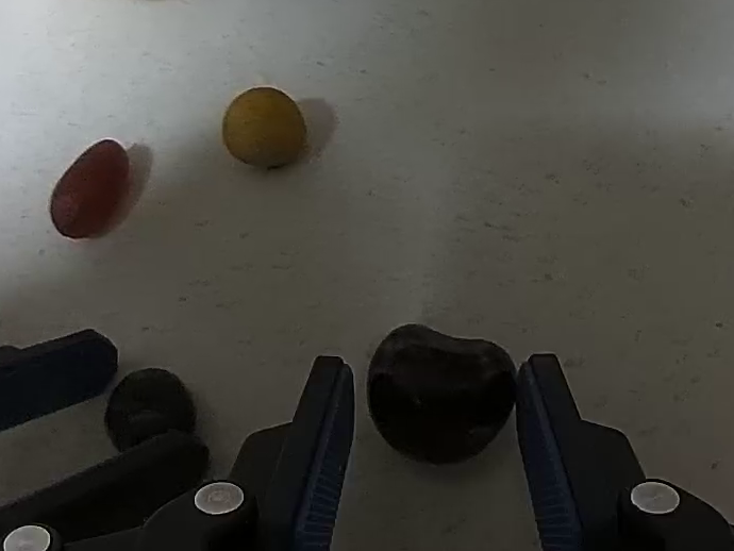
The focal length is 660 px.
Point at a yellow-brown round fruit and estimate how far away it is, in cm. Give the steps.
Pixel: (266, 127)
Edge pixels: (250, 88), (277, 169)
Size in the image = √((277 − 250)² + (169 − 88)²) = 85 px
True size ≈ 2.3 cm
Depth = focal length × true size / size in the image = 660 × 2.3 / 85 = 17.9 cm
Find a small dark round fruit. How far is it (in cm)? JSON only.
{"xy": [149, 405], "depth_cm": 13.1}
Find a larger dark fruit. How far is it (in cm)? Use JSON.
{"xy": [441, 393], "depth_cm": 11.5}
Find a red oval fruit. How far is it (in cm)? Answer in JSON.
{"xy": [90, 187], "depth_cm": 16.9}
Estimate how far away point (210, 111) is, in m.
0.20
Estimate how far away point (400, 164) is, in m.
0.18
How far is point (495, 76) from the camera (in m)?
0.19
